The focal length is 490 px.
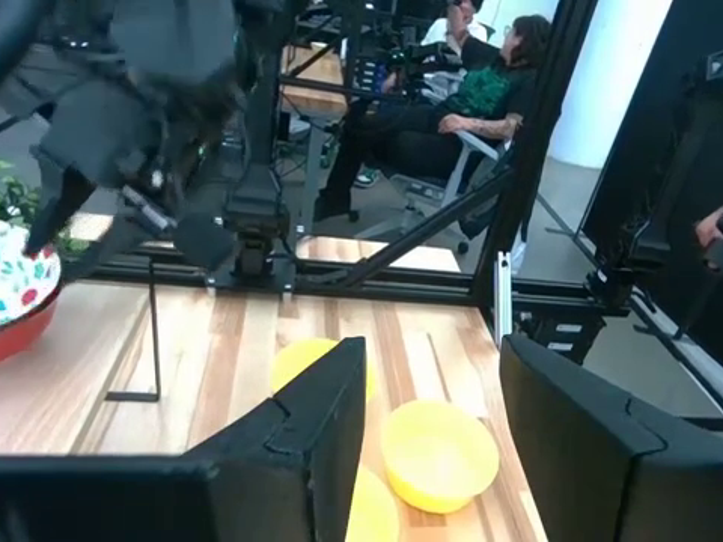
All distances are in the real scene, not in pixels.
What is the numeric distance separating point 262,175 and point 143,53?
0.38 metres

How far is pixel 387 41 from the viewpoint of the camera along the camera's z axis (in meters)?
2.30

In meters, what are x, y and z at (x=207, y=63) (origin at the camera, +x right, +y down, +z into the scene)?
(-0.084, -0.114, 0.274)

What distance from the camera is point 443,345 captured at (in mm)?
696

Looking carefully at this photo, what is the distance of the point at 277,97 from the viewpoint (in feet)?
1.98

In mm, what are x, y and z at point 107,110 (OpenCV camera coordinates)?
(-150, -96, 300)

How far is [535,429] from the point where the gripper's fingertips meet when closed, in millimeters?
28

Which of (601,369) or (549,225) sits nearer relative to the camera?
(601,369)

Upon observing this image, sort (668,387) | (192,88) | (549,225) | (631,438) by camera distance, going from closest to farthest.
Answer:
(631,438) < (192,88) < (668,387) < (549,225)

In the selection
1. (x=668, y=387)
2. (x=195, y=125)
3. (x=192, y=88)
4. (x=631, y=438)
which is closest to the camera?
(x=631, y=438)

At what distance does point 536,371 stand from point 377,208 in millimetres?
2760

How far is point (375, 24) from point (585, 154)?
211.4cm

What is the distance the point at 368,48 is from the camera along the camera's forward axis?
89.78 inches

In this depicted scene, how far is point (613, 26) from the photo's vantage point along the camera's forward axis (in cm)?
330.7

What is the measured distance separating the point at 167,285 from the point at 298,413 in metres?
0.70

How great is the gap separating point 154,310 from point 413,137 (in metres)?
1.78

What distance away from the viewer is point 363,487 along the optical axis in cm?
44.7

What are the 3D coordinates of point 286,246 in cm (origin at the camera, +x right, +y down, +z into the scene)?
(-11.0, -3.7, 74.3)

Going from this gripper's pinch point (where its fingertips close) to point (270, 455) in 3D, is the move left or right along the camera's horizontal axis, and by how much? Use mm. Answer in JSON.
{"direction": "left", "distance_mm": 28}

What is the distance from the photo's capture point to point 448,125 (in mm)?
1986

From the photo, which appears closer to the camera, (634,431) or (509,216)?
(634,431)

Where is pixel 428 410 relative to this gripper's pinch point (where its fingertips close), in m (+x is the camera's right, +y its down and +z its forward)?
(0.057, 0.132, 0.420)

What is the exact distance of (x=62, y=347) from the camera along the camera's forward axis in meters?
0.39

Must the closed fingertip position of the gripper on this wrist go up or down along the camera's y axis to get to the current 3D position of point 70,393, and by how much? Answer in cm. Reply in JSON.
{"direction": "down", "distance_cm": 6.6}

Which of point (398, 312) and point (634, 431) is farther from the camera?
point (398, 312)

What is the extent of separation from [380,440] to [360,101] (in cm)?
176.1

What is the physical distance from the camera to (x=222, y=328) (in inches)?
25.84
